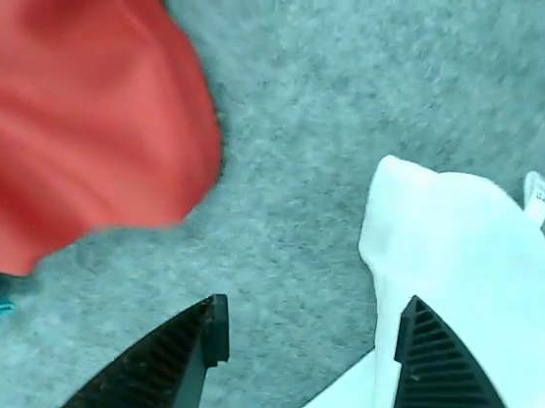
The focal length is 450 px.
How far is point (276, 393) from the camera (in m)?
0.19
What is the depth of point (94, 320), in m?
0.18
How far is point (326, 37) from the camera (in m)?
0.15
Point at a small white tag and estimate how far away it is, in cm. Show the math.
Location: (537, 186)
Edges: (538, 174), (538, 226)
Apparent size = 226 - 174 = 52 px
Physical size ~ 1.9 cm
Distance from the camera = focal length * physical size / apparent size = 450 * 1.9 / 52 = 16.4 cm
